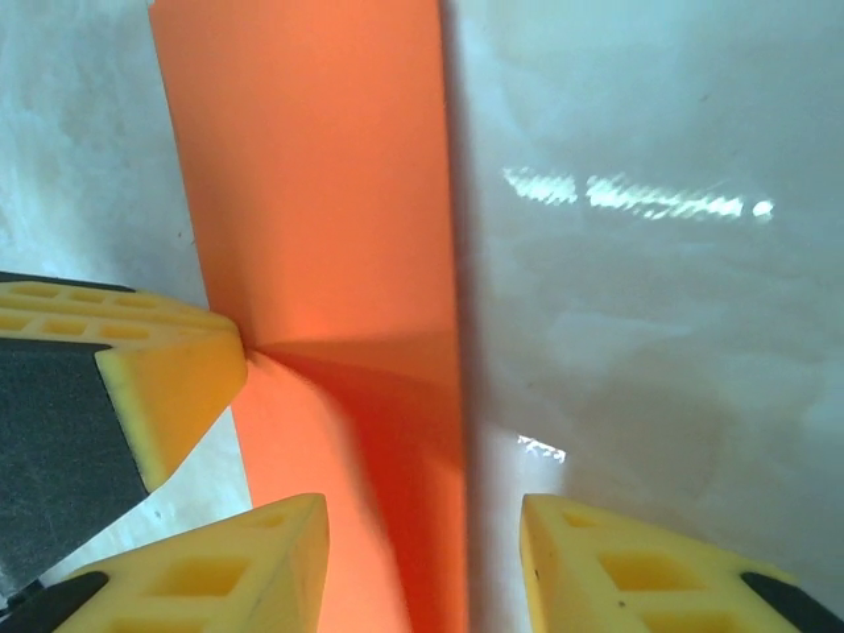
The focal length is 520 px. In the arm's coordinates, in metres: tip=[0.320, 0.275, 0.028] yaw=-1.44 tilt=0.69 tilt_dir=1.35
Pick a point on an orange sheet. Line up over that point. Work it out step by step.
Orange sheet: pixel (309, 104)
Going straight down, the gripper lands at: (479, 476)
Offset right in the picture ≈ -0.041 m
Offset up in the picture ≈ 0.076 m
Picture right, in the arm's axes = (cos(yaw), sin(yaw)) = (cos(-1.44), sin(-1.44)) = (0.130, -0.991)
Picture up, in the arm's axes = (-sin(yaw), cos(yaw)) = (0.991, 0.130)
Move = offset right × picture right + offset up × picture up = -0.041 × (0.130, -0.991) + 0.076 × (0.991, 0.130) = (0.070, 0.051) m
Target = tip + move = (0.320, 0.275) + (0.070, 0.051) = (0.390, 0.326) m
Distance to move = √(0.070² + 0.051²) = 0.087 m
Lined up before the move (within 0.02 m)? 0.087 ≥ 0.02, so no
